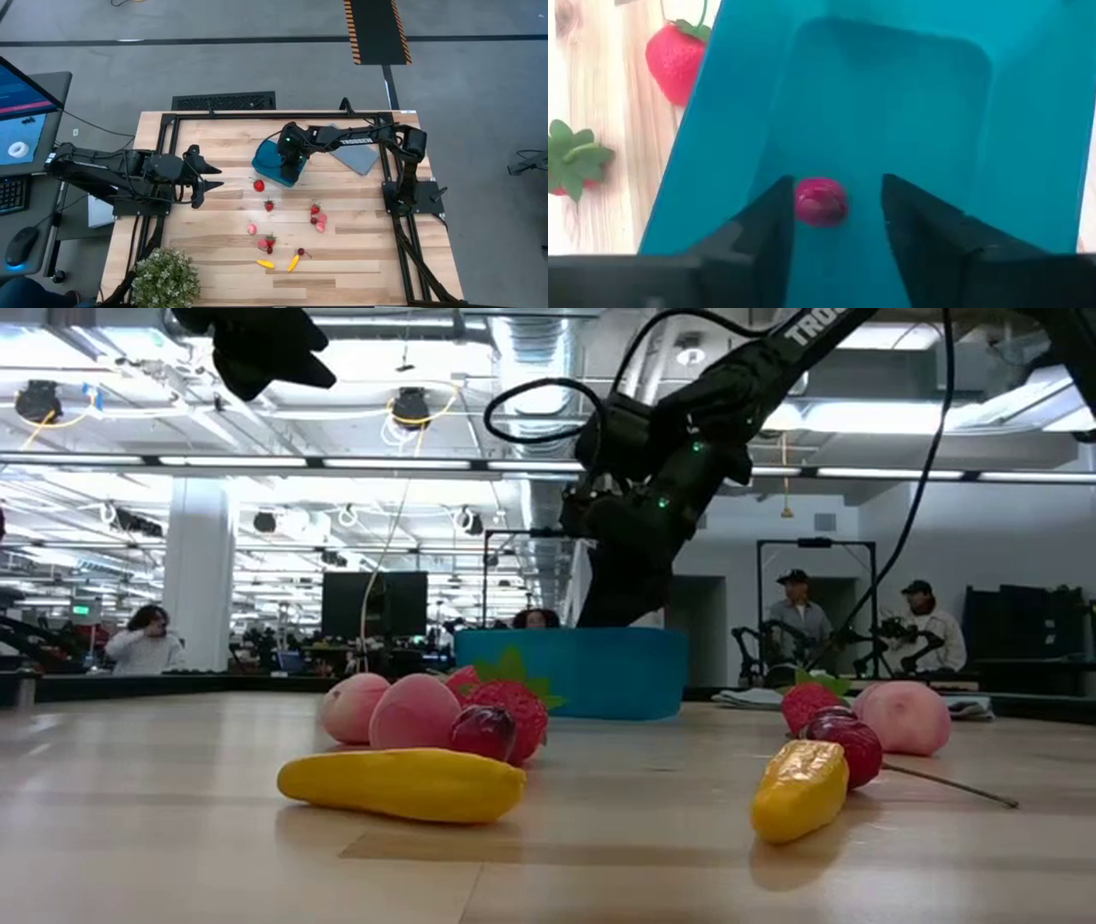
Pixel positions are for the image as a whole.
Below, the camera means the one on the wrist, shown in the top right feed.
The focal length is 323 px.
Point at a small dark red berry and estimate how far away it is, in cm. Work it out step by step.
Pixel: (820, 201)
Edge pixels: (820, 177), (820, 226)
Apparent size = 226 - 177 = 49 px
Actual size ~ 2.4 cm
Distance = focal length * actual size / apparent size = 323 * 2.4 / 49 = 15.8 cm
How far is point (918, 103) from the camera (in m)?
0.168
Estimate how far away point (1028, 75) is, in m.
0.133
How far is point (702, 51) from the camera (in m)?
0.159
